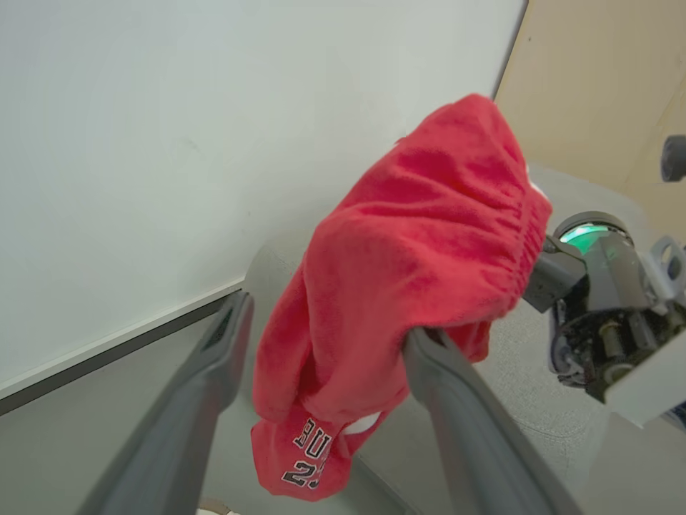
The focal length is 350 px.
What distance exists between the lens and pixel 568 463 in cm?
37.7

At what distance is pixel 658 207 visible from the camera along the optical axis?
1.302 m

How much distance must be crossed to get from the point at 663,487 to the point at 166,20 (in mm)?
1252

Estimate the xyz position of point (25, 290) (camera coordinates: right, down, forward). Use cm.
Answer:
(-51.8, 5.2, 51.5)

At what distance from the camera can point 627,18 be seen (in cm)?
120.1

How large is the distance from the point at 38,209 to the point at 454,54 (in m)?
1.218

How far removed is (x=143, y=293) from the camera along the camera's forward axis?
68.9 centimetres

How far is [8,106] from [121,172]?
0.550ft

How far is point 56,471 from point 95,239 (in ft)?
1.311

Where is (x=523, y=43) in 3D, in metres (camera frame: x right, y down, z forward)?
(0.697, -0.827, 1.410)

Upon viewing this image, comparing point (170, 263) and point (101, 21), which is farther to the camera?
point (170, 263)

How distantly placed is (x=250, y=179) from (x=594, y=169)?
52.18 inches

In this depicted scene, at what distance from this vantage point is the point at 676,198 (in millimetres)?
1257

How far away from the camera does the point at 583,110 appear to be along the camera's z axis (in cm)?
135.8

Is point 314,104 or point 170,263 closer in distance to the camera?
point 170,263

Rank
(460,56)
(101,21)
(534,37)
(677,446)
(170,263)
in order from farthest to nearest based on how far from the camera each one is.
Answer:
1. (534,37)
2. (460,56)
3. (677,446)
4. (170,263)
5. (101,21)

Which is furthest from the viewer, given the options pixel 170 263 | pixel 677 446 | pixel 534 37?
pixel 534 37

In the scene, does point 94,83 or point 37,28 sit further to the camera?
point 94,83

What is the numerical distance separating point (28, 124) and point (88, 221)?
165mm

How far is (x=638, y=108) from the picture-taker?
4.134ft

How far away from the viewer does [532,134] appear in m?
1.490

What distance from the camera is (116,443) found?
0.574 metres

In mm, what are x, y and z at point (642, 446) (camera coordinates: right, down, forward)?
(667, 421, 776)
